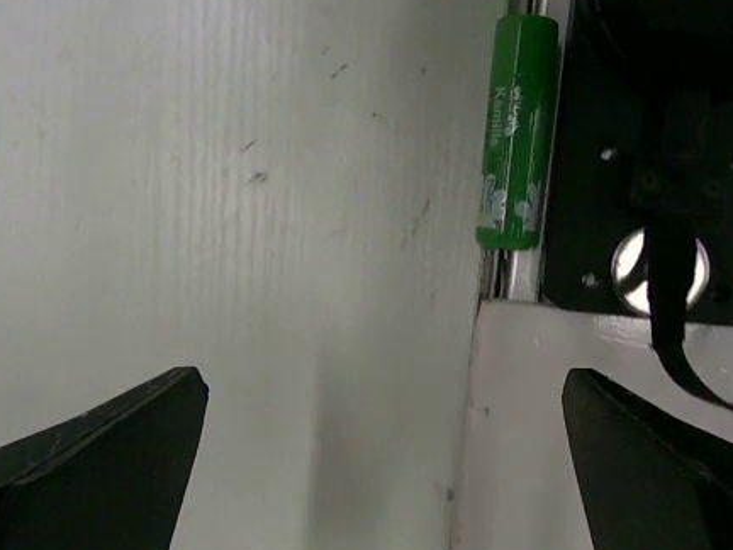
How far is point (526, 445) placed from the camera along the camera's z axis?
21.3cm

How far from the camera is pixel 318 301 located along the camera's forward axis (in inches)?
8.60

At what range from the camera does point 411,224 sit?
0.702 ft

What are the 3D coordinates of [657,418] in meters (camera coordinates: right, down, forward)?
(0.048, 0.024, 0.105)

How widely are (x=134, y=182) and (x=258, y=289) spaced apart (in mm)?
53

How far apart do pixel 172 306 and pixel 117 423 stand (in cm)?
11.8

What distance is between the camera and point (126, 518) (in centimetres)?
11.0

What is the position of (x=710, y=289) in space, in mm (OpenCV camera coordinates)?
(108, 4, 200)

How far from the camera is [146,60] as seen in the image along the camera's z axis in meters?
0.22

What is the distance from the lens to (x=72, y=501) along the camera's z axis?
0.09 m

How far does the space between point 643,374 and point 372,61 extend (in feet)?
0.43

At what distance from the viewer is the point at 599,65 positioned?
0.20 metres

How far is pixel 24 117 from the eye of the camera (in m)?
0.23

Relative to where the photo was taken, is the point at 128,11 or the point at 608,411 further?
the point at 128,11

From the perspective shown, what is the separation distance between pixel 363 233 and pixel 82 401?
111mm

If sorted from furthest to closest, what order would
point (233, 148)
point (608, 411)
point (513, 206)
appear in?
point (233, 148), point (513, 206), point (608, 411)

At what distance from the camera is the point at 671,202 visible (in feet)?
0.64

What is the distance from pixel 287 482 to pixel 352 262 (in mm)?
78

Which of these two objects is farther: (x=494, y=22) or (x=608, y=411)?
(x=494, y=22)

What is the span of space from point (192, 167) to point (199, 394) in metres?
0.10

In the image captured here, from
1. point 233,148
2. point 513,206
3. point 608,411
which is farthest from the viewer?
point 233,148

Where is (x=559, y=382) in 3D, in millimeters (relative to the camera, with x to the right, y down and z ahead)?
(63, 35, 210)

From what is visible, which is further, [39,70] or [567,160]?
[39,70]
